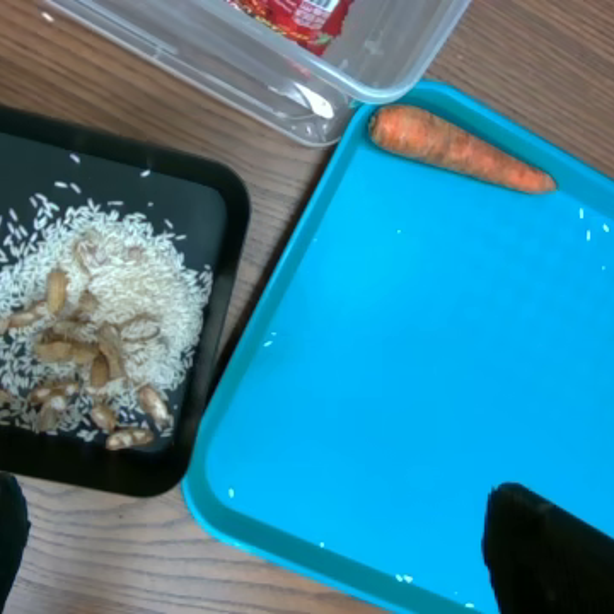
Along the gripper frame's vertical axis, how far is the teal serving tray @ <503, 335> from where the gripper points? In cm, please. down by 9.9 centimetres
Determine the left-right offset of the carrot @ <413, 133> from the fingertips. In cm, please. right by 8.6 centimetres
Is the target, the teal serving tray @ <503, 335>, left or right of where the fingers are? right
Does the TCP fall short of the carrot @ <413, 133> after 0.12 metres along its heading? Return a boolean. true
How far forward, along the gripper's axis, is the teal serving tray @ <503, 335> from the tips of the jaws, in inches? about 9.5 inches
